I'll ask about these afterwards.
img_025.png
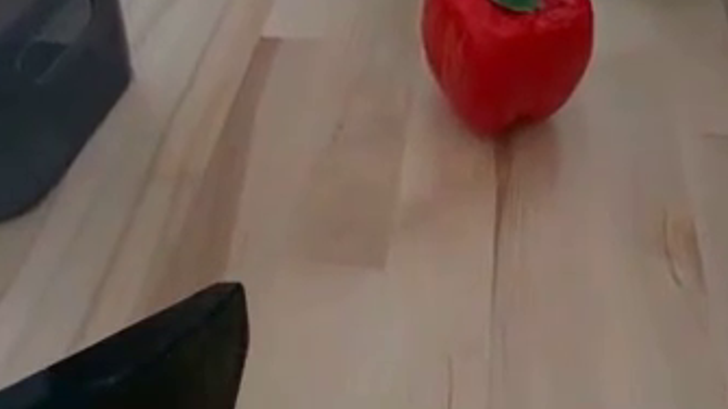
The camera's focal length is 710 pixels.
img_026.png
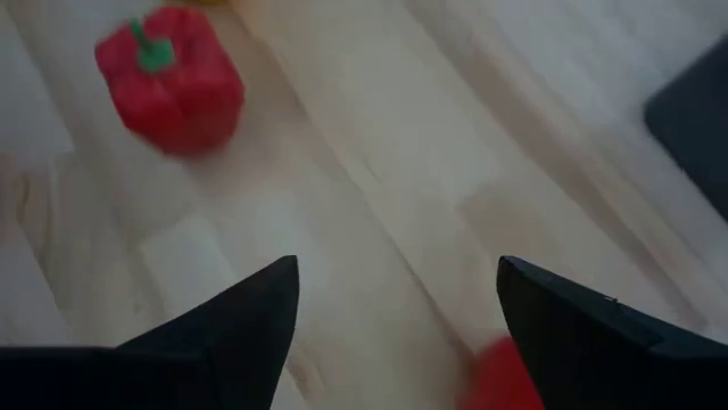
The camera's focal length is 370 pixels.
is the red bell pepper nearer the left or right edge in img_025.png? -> Right
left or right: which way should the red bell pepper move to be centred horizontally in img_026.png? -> Right
